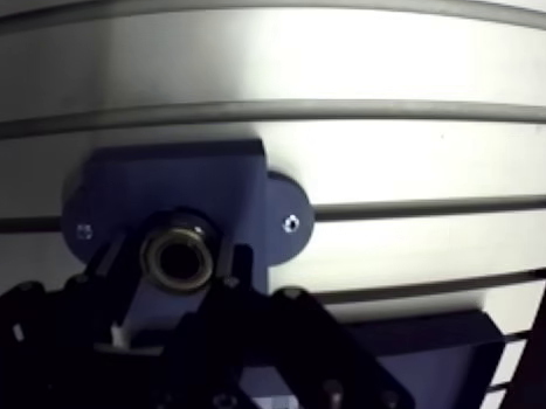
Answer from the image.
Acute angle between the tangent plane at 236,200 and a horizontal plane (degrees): 1
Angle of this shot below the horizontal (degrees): 67
